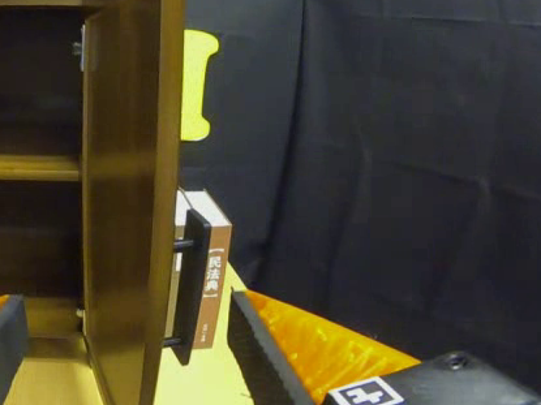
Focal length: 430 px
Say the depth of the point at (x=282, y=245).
1.325 meters
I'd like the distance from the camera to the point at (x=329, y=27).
1.069 meters
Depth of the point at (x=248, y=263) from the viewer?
1.364 meters
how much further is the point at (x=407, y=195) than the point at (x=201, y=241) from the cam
0.738 meters
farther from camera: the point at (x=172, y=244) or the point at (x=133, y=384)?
the point at (x=133, y=384)
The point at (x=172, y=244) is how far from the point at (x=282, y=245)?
1.128 meters
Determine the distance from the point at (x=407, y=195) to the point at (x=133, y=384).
0.854 meters
